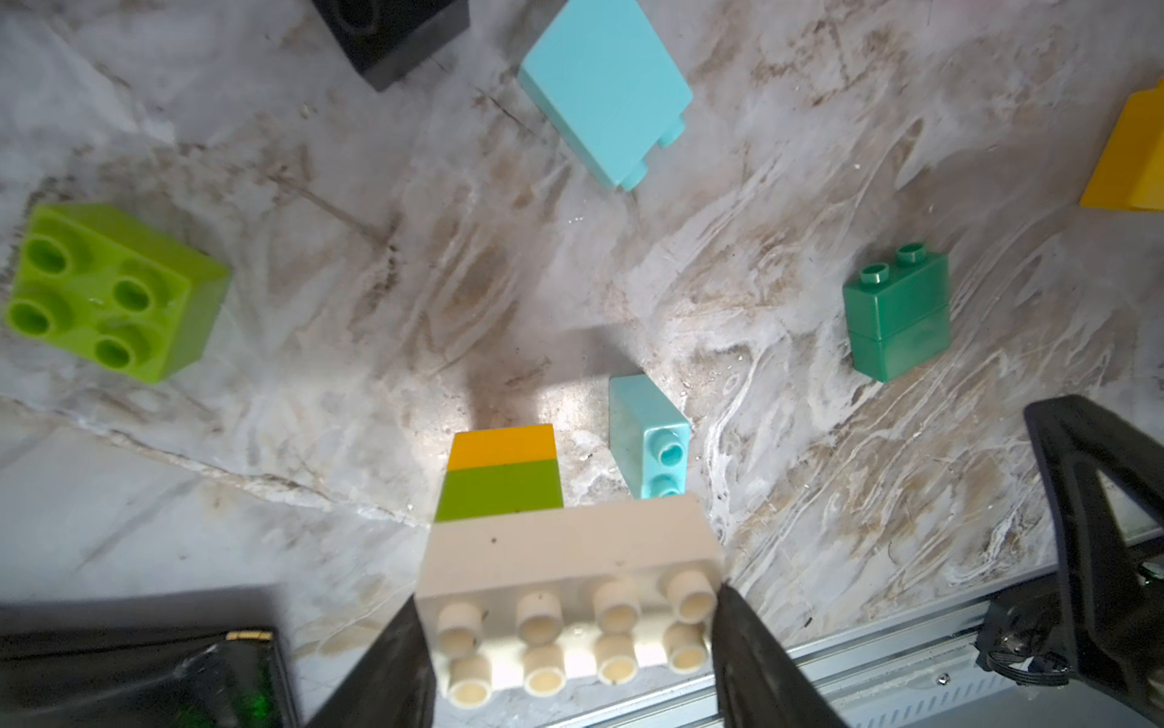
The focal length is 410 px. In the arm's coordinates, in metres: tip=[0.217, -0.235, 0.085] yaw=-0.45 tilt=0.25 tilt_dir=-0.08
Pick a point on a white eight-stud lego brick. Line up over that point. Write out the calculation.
White eight-stud lego brick: at (561, 568)
Where the gripper would land: (575, 609)
Offset right in the image ≈ -0.004 m
Offset up in the image ≈ 0.017 m
Image right, in the arm's axes = (cos(yaw), sin(yaw)) = (cos(-0.45), sin(-0.45)) = (0.900, -0.435)
Image up, in the arm's axes = (-sin(yaw), cos(yaw)) = (0.435, 0.900)
Move = offset right * image right + offset up * image up = -0.004 * (0.900, -0.435) + 0.017 * (0.435, 0.900) = (0.004, 0.017) m
Goal = tip + move = (0.217, -0.235) + (0.004, 0.017) = (0.221, -0.218) m
Distance to move = sqrt(0.004^2 + 0.017^2) = 0.017 m
Lined up before moving (within 0.02 m)? 0.017 < 0.02, so yes
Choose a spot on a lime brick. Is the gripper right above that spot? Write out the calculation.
Lime brick: at (501, 492)
Where the gripper would land: (575, 609)
Offset right in the image ≈ -0.015 m
Offset up in the image ≈ 0.019 m
Image right, in the arm's axes = (cos(yaw), sin(yaw)) = (cos(-0.45), sin(-0.45)) = (0.900, -0.435)
Image up, in the arm's axes = (-sin(yaw), cos(yaw)) = (0.435, 0.900)
Move = offset right * image right + offset up * image up = -0.015 * (0.900, -0.435) + 0.019 * (0.435, 0.900) = (-0.005, 0.024) m
Goal = tip + move = (0.217, -0.235) + (-0.005, 0.024) = (0.212, -0.211) m
Distance to move = sqrt((-0.005)^2 + 0.024^2) = 0.025 m
Lined up (within 0.02 m)? 0.025 >= 0.02, so no
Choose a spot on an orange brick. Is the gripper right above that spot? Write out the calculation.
Orange brick: at (504, 446)
Where the gripper would land: (575, 609)
Offset right in the image ≈ -0.012 m
Offset up in the image ≈ 0.020 m
Image right, in the arm's axes = (cos(yaw), sin(yaw)) = (cos(-0.45), sin(-0.45)) = (0.900, -0.435)
Image up, in the arm's axes = (-sin(yaw), cos(yaw)) = (0.435, 0.900)
Move = offset right * image right + offset up * image up = -0.012 * (0.900, -0.435) + 0.020 * (0.435, 0.900) = (-0.002, 0.023) m
Goal = tip + move = (0.217, -0.235) + (-0.002, 0.023) = (0.215, -0.212) m
Distance to move = sqrt((-0.002)^2 + 0.023^2) = 0.023 m
Lined up (within 0.02 m)? 0.023 >= 0.02, so no
